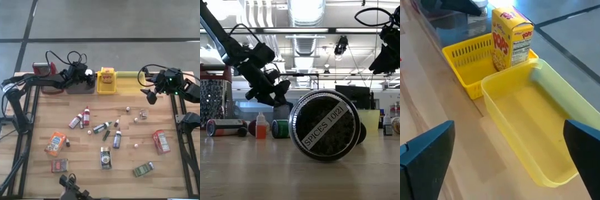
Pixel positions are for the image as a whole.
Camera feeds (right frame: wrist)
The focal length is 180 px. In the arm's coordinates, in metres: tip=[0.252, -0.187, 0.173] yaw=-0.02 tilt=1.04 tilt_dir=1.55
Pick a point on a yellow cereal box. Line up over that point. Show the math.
Yellow cereal box: at (512, 38)
Spot straight below the gripper: (503, 193)
Offset right in the picture ~ 0.013 m
Offset up in the picture ~ 0.196 m
Picture right, in the arm's axes = (cos(yaw), sin(yaw)) = (cos(-0.02), sin(-0.02)) = (1.000, -0.020)
Picture up, in the arm's axes = (-sin(yaw), cos(yaw)) = (0.020, 1.000)
Move = offset right * picture right + offset up * picture up = 0.013 * (1.000, -0.020) + 0.196 * (0.020, 1.000) = (0.017, 0.196) m
Goal = tip + move = (0.252, -0.187) + (0.017, 0.196) = (0.269, 0.009) m
Distance to move = sqrt(0.017**2 + 0.196**2) = 0.197 m
Lined up to begin with (within 0.02 m)? 0.197 >= 0.02, so no
